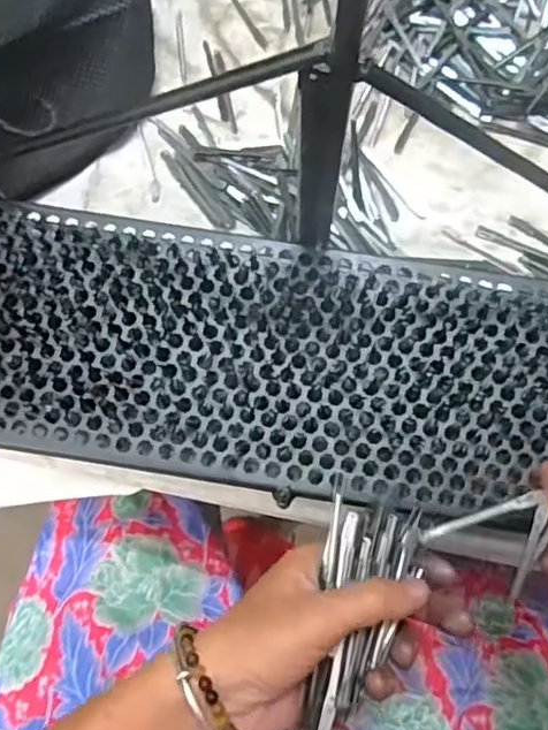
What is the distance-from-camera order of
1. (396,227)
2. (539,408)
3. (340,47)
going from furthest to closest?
(396,227)
(539,408)
(340,47)

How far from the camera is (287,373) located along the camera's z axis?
38.0 centimetres

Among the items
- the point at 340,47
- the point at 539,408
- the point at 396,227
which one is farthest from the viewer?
the point at 396,227

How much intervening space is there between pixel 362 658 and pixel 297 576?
0.156ft

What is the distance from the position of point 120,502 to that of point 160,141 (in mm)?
262

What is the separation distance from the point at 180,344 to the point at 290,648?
166 millimetres

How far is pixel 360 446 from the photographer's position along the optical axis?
1.216 feet

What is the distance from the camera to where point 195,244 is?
0.40 meters

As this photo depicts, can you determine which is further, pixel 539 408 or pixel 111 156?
pixel 111 156

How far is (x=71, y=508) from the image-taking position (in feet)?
1.65

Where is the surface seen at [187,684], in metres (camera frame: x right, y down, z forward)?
(-0.038, 0.140, 0.309)

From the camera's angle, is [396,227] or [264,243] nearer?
[264,243]

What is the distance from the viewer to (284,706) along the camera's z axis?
1.092 ft

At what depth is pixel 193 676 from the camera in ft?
1.02

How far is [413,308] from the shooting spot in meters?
0.38

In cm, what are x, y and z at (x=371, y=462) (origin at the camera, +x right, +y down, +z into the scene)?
(5.3, 5.2, 36.9)

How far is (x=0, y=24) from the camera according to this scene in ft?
1.39

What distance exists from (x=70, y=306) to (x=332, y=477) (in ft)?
0.57

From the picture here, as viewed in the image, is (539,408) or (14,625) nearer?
(539,408)

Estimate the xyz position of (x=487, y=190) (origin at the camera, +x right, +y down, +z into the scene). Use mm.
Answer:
(152, -124, 470)

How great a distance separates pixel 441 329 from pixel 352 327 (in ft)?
0.16

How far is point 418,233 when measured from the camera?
0.47m

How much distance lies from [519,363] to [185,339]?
18.7cm
